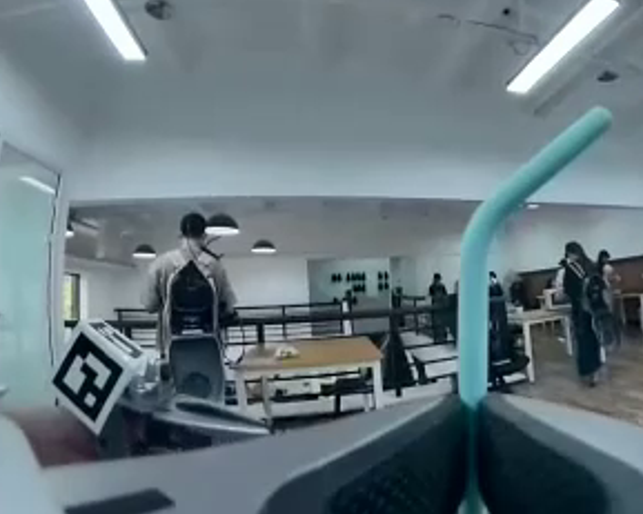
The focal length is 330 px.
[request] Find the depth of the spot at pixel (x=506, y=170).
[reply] 3.40 m.
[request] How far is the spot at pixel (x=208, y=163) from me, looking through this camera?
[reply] 3.60 m.
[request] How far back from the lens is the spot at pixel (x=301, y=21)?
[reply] 3.05 m.
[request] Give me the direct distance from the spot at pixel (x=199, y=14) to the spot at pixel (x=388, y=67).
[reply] 2.11 m.
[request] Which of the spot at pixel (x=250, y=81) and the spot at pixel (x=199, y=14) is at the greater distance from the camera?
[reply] The spot at pixel (x=250, y=81).
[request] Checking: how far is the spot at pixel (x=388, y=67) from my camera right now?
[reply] 3.58 m.
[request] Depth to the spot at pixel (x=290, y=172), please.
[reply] 3.52 m.
